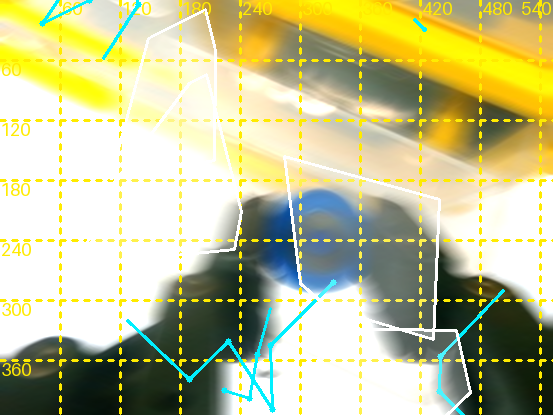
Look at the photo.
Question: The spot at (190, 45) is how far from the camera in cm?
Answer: 12.0 cm

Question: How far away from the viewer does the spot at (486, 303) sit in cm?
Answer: 6.6 cm

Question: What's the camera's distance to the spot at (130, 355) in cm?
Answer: 6.7 cm

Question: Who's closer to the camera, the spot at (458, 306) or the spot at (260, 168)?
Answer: the spot at (458, 306)

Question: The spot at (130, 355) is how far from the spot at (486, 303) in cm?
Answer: 6.4 cm

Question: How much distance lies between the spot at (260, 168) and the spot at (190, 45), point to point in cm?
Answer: 17.7 cm

